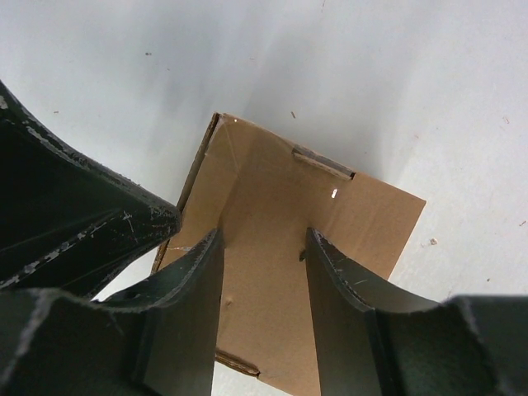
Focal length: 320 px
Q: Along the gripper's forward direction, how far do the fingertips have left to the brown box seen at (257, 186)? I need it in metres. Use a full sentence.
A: Along the gripper's pointing direction, the brown box lies ahead of the fingertips by 0.015 m.
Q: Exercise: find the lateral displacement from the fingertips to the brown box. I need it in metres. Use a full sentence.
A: The lateral move that lines the hand up with the brown box is 0.003 m to the left.
